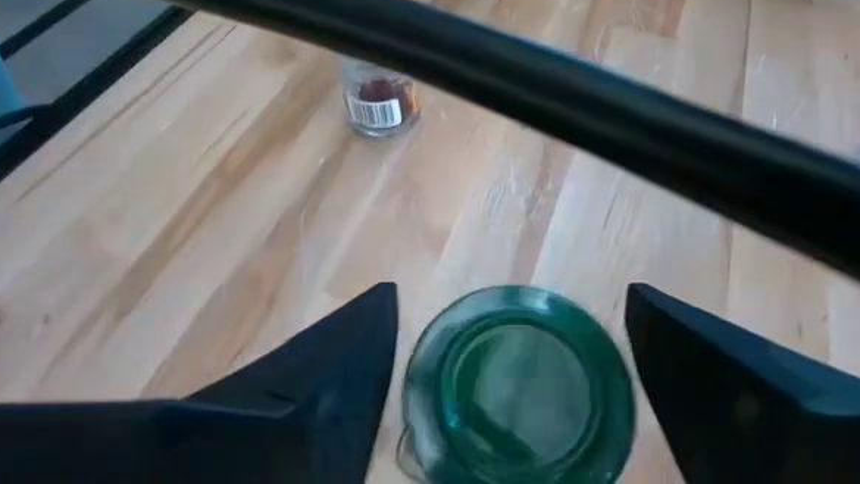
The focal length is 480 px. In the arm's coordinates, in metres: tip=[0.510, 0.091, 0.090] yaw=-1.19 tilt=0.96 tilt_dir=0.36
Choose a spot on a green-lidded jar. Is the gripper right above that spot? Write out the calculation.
Green-lidded jar: pixel (516, 384)
Where the gripper would land: (515, 302)
Offset right in the image ≈ -0.002 m
Offset up in the image ≈ -0.022 m
Image right, in the arm's axes = (cos(yaw), sin(yaw)) = (cos(-1.19), sin(-1.19)) = (0.372, -0.928)
Image up, in the arm's axes = (-sin(yaw), cos(yaw)) = (0.928, 0.372)
Move = offset right × image right + offset up × image up = -0.002 × (0.372, -0.928) + (-0.022) × (0.928, 0.372) = (-0.021, -0.006) m
Goal = tip + move = (0.510, 0.091) + (-0.021, -0.006) = (0.489, 0.085) m
Length of the move = √((-0.021)² + (-0.006)²) = 0.022 m
Lined up (within 0.02 m)? 0.022 ≥ 0.02, so no
